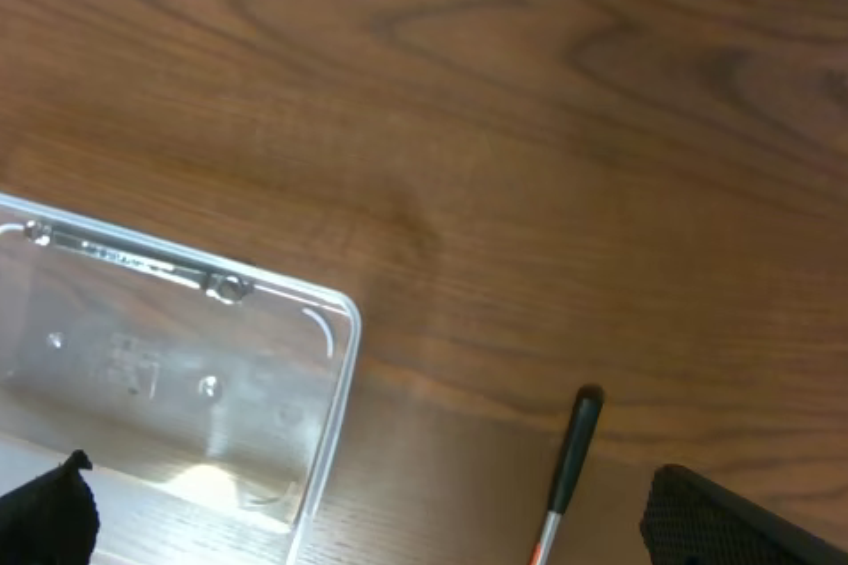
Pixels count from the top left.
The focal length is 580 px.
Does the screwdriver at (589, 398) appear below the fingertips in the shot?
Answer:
No.
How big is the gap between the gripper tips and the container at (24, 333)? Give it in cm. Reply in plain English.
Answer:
Straight-line range from the fingertips to the container at (24, 333): 41 cm.
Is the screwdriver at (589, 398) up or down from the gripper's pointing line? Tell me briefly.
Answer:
Move the gripper down.
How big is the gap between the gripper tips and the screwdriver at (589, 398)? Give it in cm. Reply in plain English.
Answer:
Straight-line range from the fingertips to the screwdriver at (589, 398): 33 cm.
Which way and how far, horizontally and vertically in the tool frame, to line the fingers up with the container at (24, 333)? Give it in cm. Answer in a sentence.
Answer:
The gripper should go 25 cm to the left and 13 cm down.
